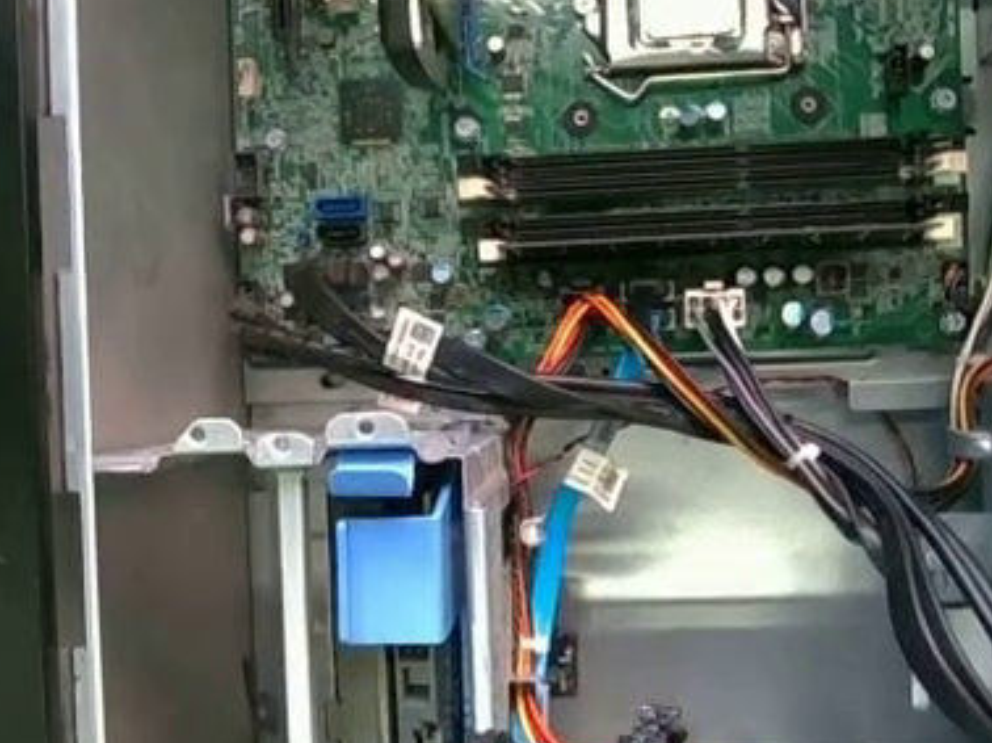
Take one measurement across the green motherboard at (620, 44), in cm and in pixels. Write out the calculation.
True size: about 24.3 cm
Opposite edges: (234, 44), (959, 44)
Apparent size = 959 - 234 = 725 px
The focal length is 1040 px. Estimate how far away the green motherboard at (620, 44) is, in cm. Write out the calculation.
Distance = focal length * true size / apparent size = 1040 * 24.3 / 725 = 34.9 cm
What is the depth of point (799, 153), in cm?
33.5
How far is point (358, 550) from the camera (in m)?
0.214
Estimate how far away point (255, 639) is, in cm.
37.1
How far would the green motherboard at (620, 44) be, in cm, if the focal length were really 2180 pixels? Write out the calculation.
Distance = focal length * true size / apparent size = 2180 * 24.3 / 725 = 73.1 cm
